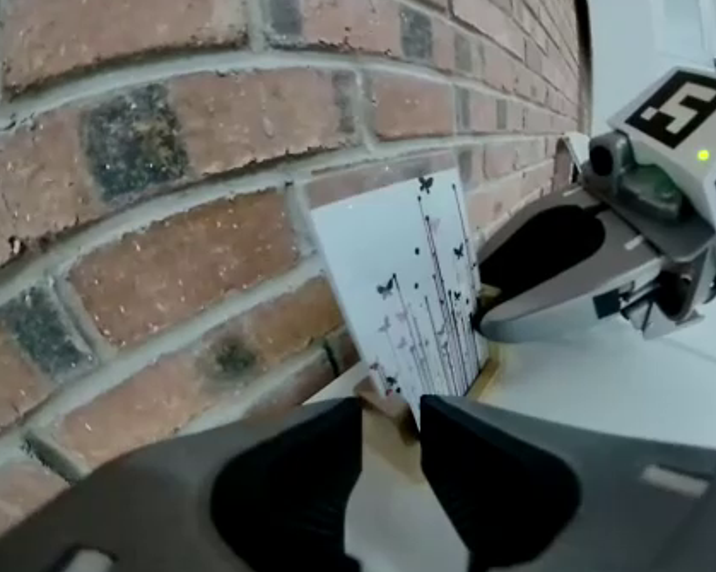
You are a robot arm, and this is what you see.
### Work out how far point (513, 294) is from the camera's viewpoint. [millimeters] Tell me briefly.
Somewhere near 125mm.

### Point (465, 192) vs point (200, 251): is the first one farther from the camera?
Yes

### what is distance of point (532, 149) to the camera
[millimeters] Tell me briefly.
Looks like 379mm.

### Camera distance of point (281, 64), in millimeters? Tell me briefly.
The depth is 106mm.

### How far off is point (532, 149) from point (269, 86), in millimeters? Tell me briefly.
It comes to 483mm.

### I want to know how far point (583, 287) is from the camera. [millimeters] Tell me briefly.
Around 95mm.

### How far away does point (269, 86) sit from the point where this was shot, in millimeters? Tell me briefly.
Depth: 107mm.

